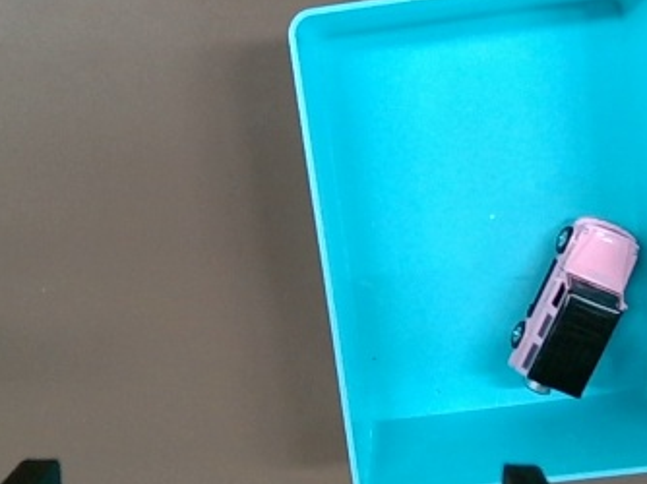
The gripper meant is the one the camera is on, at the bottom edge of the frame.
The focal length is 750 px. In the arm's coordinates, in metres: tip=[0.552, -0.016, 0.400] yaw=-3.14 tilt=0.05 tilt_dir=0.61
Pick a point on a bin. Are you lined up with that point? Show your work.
Bin: pixel (330, 248)
Going straight down, the gripper lands at: (337, 218)
Gap right in the image ≈ -0.003 m
Gap up in the image ≈ -0.013 m
Image right, in the arm's axes = (cos(yaw), sin(yaw)) = (cos(-3.14), sin(-3.14)) = (-1.000, -0.002)
Image up, in the arm's axes = (-sin(yaw), cos(yaw)) = (0.002, -1.000)
Move = gap right · image right + gap up · image up = -0.003 · (-1.000, -0.002) + (-0.013) · (0.002, -1.000) = (0.003, 0.013) m
New position = tip + move = (0.552, -0.016) + (0.003, 0.013) = (0.555, -0.003) m
Length of the move = √(0.003² + 0.013²) = 0.013 m
Lined up (within 0.02 m)? 0.013 < 0.02, so yes
